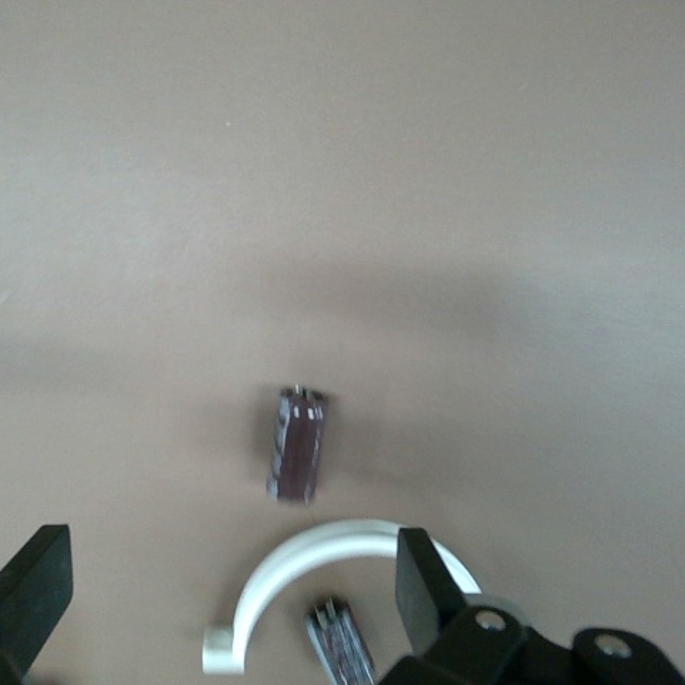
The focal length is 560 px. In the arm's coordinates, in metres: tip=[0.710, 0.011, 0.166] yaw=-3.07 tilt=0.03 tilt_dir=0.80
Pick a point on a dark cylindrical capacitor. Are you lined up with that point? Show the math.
Dark cylindrical capacitor: at (300, 421)
Going straight down, the gripper lands at: (258, 421)
Offset right in the picture ≈ 0.024 m
Offset up in the picture ≈ 0.004 m
Picture right, in the arm's axes = (cos(yaw), sin(yaw)) = (cos(-3.07), sin(-3.07)) = (-0.997, -0.072)
Picture up, in the arm's axes = (-sin(yaw), cos(yaw)) = (0.072, -0.997)
Move = offset right · picture right + offset up · picture up = 0.024 · (-0.997, -0.072) + 0.004 · (0.072, -0.997) = (-0.024, -0.006) m
Target = tip + move = (0.710, 0.011) + (-0.024, -0.006) = (0.686, 0.005) m
Distance to move = √((-0.024)² + (-0.006)²) = 0.025 m
Lined up (within 0.02 m)? 0.025 ≥ 0.02, so no
